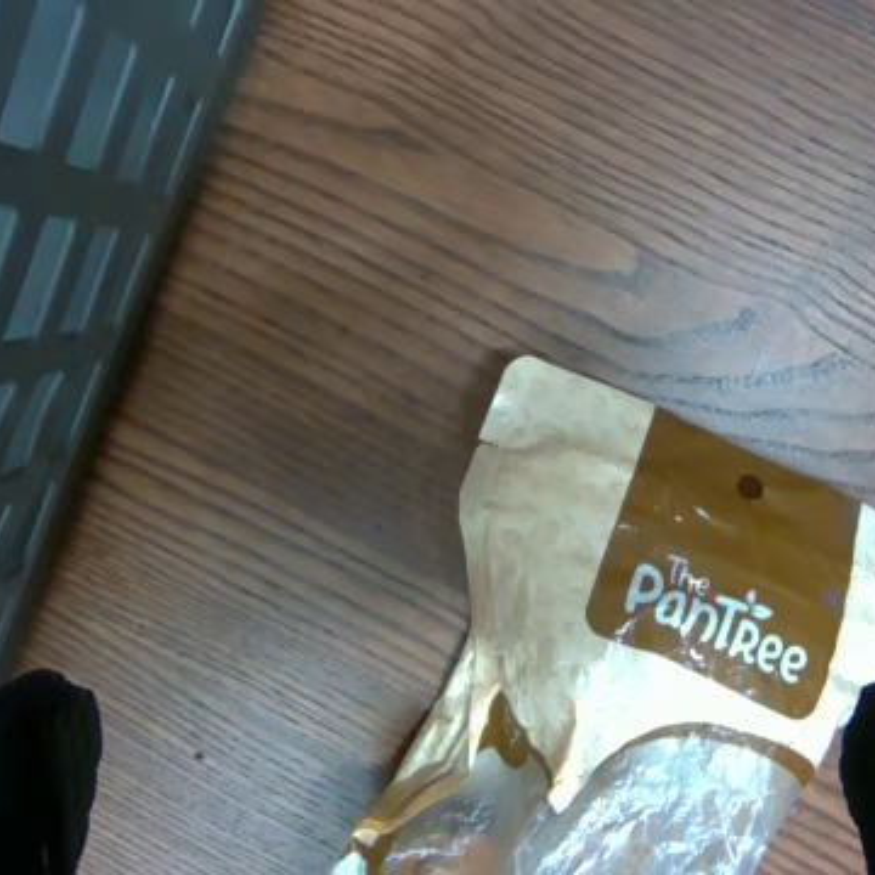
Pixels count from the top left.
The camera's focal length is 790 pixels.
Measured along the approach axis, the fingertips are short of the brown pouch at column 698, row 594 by 0.099 m.
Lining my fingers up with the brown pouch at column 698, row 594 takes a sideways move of 0.063 m right.
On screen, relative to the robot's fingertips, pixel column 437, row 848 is lower.
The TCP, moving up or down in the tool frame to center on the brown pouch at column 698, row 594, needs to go 0.057 m down.
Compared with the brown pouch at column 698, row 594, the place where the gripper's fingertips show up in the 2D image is lower.
